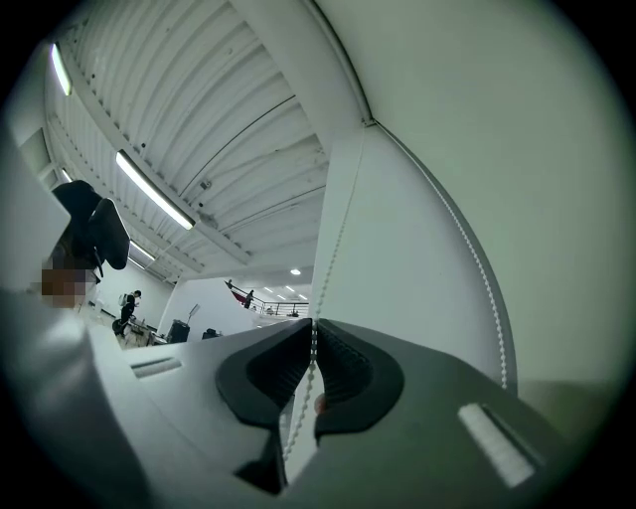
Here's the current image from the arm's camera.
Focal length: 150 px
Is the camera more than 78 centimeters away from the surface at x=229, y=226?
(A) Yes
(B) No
(A)
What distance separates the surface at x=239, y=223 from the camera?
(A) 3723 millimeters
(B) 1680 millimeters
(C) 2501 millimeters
(B)
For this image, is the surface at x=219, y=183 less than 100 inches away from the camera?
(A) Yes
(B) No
(A)
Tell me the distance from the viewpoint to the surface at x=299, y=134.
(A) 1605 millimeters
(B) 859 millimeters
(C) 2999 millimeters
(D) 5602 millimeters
(B)
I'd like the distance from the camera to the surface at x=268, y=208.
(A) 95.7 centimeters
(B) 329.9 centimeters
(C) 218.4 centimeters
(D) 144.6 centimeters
(D)
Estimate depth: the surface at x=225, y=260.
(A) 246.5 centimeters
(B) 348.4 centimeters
(A)
